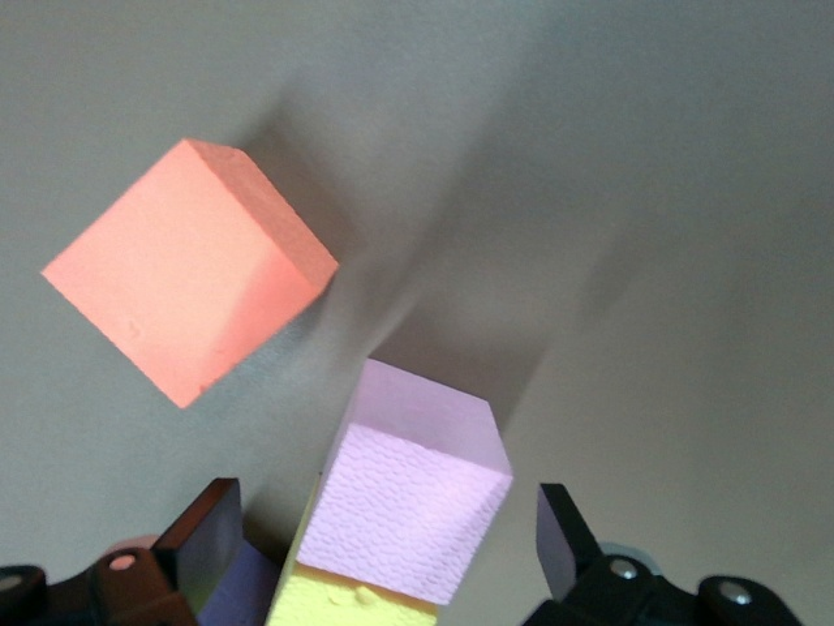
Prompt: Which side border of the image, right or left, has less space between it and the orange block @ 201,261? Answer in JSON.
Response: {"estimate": "left"}

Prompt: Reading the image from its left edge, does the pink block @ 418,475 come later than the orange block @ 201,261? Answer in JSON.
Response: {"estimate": "yes"}

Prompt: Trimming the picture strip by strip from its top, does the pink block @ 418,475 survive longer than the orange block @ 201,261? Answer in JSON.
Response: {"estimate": "yes"}

